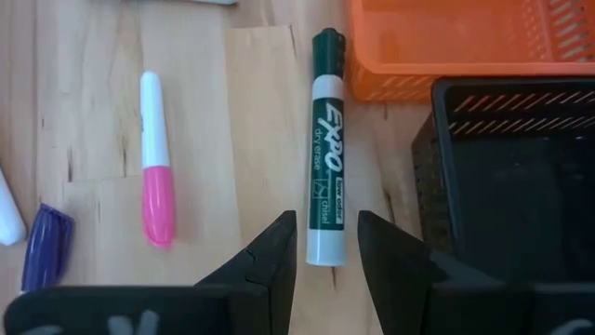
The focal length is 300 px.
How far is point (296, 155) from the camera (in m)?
0.160
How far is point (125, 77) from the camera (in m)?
0.159
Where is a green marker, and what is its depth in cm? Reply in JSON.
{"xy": [325, 251], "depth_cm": 13.5}
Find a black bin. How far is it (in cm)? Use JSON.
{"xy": [505, 140], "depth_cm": 16.6}
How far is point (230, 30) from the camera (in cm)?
16.8
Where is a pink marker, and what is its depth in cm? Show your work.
Location: (158, 180)
Opposite edges: (156, 73), (159, 246)
Apparent size = √((159 - 156)² + (246 - 73)²) = 173 px
Actual size ≈ 8.7 cm
Distance from the camera = focal length · actual size / apparent size = 300 · 8.7 / 173 = 15.1 cm
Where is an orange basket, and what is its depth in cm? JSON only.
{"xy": [422, 40], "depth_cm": 17.5}
